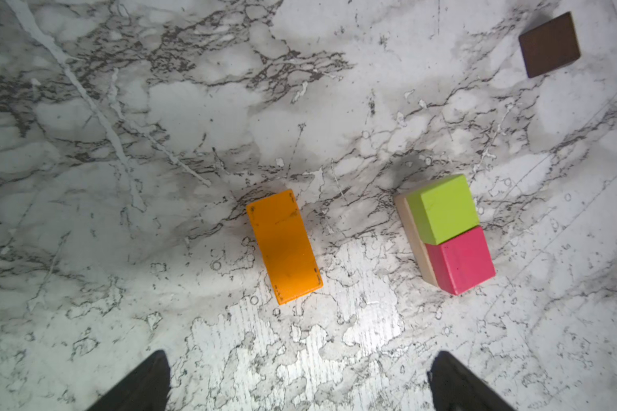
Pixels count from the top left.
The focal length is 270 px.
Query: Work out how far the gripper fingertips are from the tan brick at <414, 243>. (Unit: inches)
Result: 4.6 inches
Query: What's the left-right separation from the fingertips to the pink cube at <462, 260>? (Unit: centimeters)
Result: right: 9.6 centimeters
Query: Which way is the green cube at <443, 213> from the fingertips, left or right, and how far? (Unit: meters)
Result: right: 0.083 meters
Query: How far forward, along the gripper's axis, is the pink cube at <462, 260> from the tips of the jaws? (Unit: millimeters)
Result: 66 millimeters
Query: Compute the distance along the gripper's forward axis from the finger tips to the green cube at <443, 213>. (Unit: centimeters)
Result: 7.5 centimeters
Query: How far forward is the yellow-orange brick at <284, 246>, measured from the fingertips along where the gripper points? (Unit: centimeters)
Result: 7.0 centimeters
